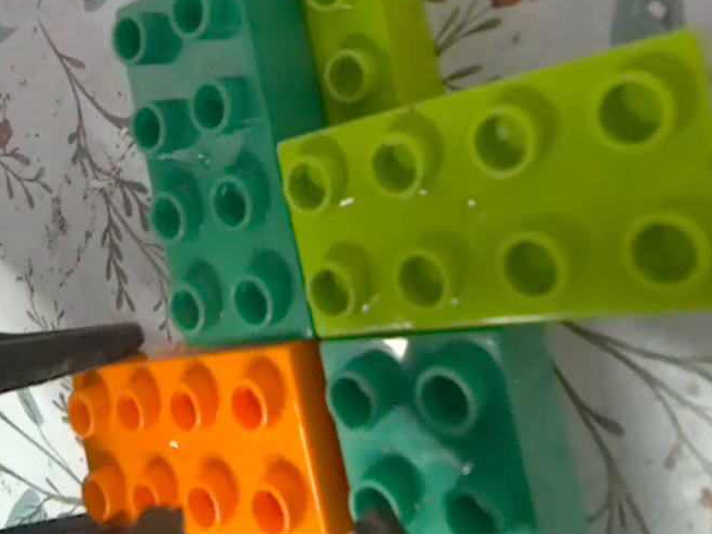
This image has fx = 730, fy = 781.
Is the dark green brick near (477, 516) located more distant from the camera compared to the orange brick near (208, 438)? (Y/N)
N
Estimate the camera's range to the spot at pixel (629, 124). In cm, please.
The camera sees the spot at pixel (629, 124) at a depth of 9.3 centimetres.
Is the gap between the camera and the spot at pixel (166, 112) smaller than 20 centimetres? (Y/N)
Y
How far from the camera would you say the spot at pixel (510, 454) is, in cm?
Relative to the camera, the spot at pixel (510, 454) sits at a depth of 11.1 centimetres.
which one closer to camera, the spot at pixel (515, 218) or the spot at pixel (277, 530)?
Of the spot at pixel (277, 530) and the spot at pixel (515, 218), the one nearer the lens is the spot at pixel (515, 218).
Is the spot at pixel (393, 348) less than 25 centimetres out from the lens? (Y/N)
Y
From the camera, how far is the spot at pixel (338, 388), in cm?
The scene depth at the spot at pixel (338, 388) is 12.0 centimetres.
